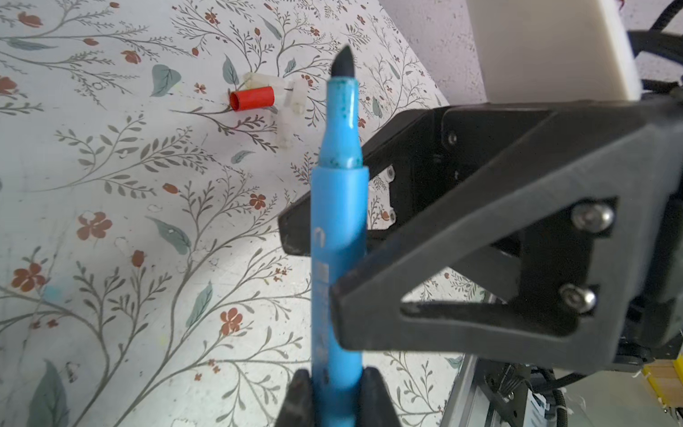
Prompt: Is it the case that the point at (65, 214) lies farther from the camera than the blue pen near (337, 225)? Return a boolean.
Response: True

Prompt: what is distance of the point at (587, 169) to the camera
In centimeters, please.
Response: Its depth is about 6.6 centimeters.

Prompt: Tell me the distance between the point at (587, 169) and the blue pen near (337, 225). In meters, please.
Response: Best guess: 0.057 meters.

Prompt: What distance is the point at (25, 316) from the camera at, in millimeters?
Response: 147 millimeters.

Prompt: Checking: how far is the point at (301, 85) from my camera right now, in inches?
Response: I'd estimate 12.6 inches.

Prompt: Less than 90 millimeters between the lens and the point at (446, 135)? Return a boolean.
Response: False

